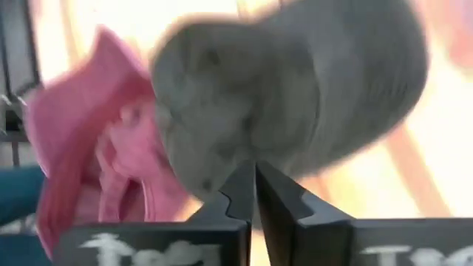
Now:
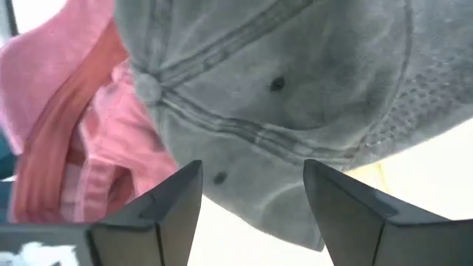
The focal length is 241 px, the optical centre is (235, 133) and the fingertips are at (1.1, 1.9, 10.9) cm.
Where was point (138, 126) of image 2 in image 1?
[148, 146]
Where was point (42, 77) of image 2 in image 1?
[65, 118]
